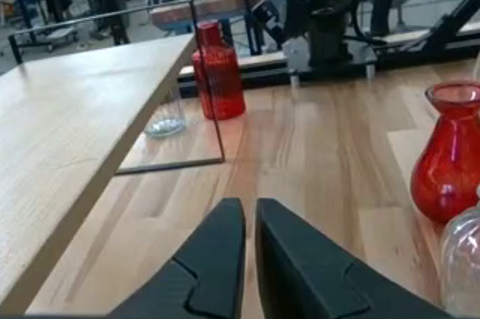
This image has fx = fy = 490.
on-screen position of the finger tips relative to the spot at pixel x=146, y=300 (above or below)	above
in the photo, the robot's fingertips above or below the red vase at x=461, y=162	below
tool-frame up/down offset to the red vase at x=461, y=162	down by 3.0 in
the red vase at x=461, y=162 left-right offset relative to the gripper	right by 6.5 in
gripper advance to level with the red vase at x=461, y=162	8.5 in
